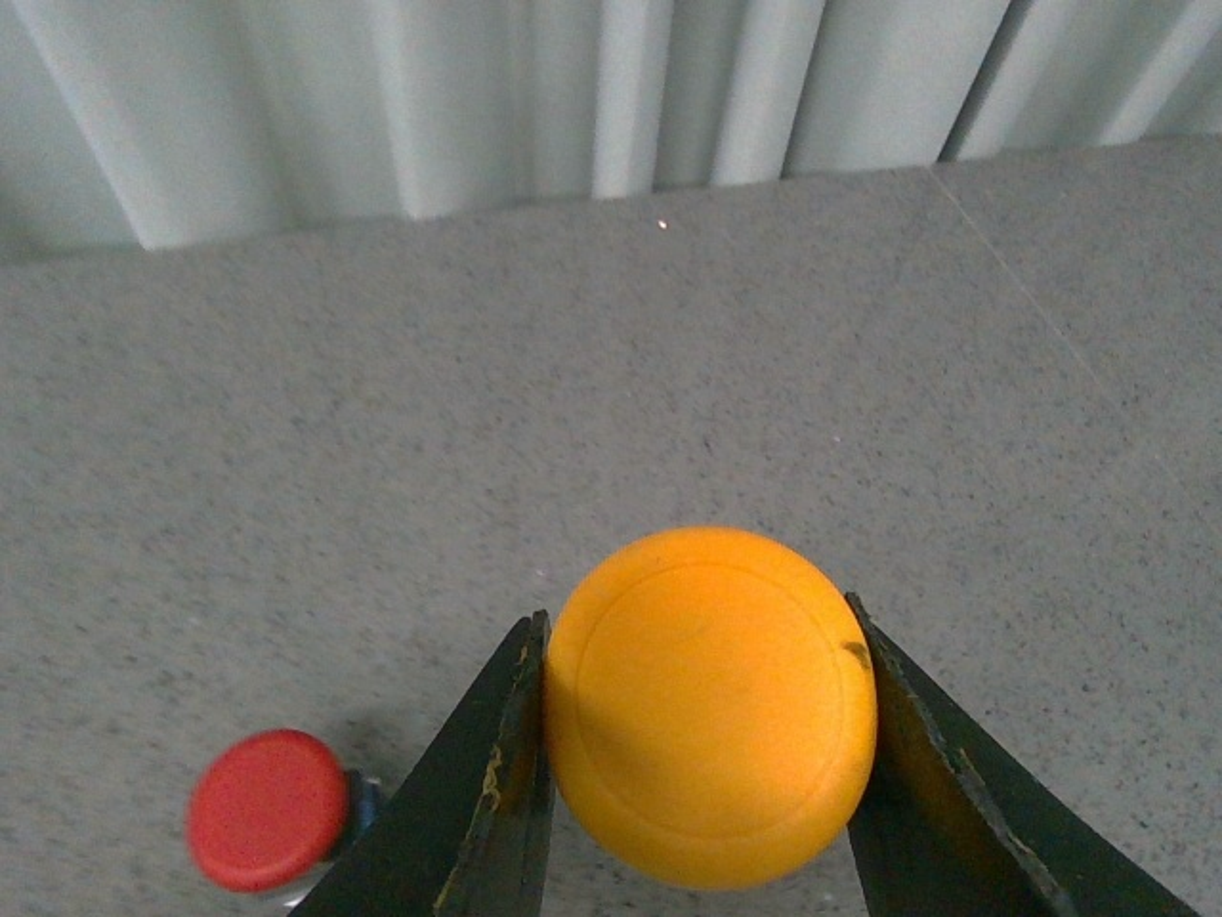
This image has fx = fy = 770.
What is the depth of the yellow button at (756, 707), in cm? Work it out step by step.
Actual size: about 3.5 cm
Edge pixels: (547, 707), (875, 707)
Apparent size = 875 - 547 = 328 px
Depth = focal length * actual size / apparent size = 770 * 3.5 / 328 = 8.2 cm
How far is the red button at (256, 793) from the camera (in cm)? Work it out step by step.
Actual size: about 3.7 cm
Edge pixels: (230, 747), (302, 873)
Apparent size = sqrt((302 - 230)^2 + (873 - 747)^2) = 145 px
Depth = focal length * actual size / apparent size = 770 * 3.7 / 145 = 19.6 cm
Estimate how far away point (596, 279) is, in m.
0.43
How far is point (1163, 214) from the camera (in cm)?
49.7
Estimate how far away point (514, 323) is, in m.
0.40
